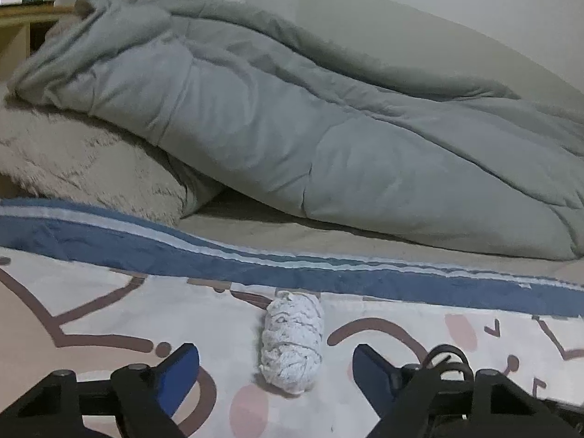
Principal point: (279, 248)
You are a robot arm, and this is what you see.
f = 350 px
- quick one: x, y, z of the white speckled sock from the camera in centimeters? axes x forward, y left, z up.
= [24.3, -1.1, -6.1]
